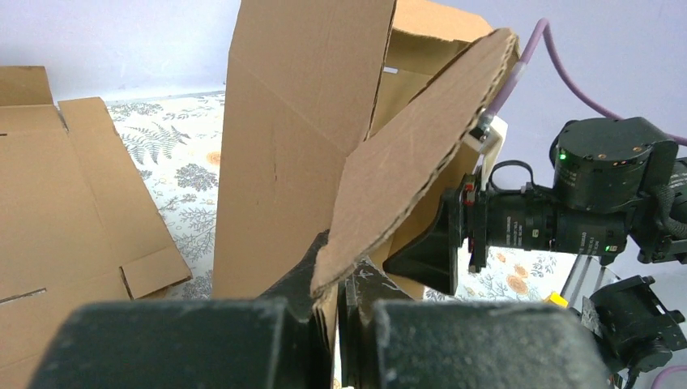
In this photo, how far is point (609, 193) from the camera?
0.846 ft

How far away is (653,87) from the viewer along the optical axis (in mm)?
582

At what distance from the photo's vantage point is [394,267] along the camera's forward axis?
1.167ft

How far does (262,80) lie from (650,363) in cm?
50.0

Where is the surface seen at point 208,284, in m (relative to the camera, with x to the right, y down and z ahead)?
(-0.154, 0.097, 0.391)

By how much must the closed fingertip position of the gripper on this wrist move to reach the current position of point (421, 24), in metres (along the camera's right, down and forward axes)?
(0.061, -0.152, 0.117)

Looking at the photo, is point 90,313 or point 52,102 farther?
point 52,102

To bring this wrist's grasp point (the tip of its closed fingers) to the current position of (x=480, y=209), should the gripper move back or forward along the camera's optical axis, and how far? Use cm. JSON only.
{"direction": "forward", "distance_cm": 15.8}

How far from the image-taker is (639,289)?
0.41 metres

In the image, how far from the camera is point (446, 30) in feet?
0.89

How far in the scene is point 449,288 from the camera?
331mm

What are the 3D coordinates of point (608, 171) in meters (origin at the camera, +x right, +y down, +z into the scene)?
(0.188, -0.019, 0.246)

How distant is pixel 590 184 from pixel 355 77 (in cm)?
22.6

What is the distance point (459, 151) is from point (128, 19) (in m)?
0.54

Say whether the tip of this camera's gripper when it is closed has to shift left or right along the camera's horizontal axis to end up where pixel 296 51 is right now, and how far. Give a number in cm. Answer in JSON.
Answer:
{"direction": "left", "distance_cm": 1.9}

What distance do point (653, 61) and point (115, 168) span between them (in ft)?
2.78

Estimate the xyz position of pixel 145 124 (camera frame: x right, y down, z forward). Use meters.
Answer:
(-0.322, -0.119, 0.557)

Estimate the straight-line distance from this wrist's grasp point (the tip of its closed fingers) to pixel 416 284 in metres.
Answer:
0.23

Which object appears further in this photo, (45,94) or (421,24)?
(45,94)

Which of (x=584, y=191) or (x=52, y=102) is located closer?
(x=584, y=191)

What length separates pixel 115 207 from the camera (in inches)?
16.40

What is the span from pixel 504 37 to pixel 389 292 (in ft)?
0.20

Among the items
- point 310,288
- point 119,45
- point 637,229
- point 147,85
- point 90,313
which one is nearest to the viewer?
point 90,313

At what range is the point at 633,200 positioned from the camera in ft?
0.88

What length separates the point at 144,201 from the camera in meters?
0.44

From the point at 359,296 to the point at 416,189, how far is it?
2.9 centimetres

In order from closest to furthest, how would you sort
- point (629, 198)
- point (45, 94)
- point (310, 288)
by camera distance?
1. point (310, 288)
2. point (629, 198)
3. point (45, 94)
